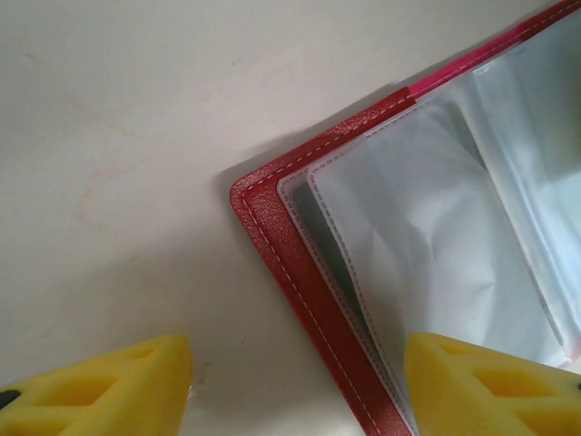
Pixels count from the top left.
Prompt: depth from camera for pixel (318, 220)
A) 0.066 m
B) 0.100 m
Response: B

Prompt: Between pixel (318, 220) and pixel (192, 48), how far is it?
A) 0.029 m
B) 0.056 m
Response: B

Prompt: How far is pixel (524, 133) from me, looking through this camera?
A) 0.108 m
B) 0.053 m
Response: A

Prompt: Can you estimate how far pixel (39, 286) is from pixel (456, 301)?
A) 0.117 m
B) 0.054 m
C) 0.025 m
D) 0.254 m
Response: A

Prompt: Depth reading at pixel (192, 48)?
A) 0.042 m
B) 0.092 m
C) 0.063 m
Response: B

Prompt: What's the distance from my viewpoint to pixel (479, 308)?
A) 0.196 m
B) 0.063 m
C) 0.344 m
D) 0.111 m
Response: D

